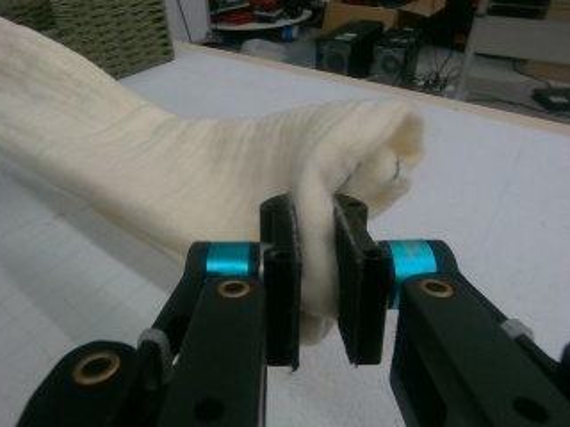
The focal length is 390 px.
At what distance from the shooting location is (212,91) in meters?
0.461

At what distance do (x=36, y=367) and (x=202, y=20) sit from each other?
2.660m

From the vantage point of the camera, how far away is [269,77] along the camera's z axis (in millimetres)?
495

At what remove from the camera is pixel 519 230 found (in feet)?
0.872

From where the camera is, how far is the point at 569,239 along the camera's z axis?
0.852ft

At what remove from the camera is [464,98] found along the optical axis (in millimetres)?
1827

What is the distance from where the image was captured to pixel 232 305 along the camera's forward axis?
0.206ft

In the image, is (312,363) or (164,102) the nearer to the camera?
(312,363)

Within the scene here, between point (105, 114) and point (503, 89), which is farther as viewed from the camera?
point (503, 89)

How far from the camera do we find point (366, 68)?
1.792m

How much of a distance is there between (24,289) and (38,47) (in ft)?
0.487

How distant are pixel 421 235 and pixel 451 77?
227.3cm

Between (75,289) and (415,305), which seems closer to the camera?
(415,305)

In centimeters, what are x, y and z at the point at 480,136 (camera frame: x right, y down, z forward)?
(18.2, -7.3, 36.7)

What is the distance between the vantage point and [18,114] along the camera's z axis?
0.225 m

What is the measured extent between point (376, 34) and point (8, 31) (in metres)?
1.809

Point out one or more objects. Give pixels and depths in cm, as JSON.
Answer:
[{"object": "towel", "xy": [161, 168], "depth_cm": 20.2}]

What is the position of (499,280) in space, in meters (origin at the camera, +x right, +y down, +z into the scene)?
(0.126, 0.039, 0.232)
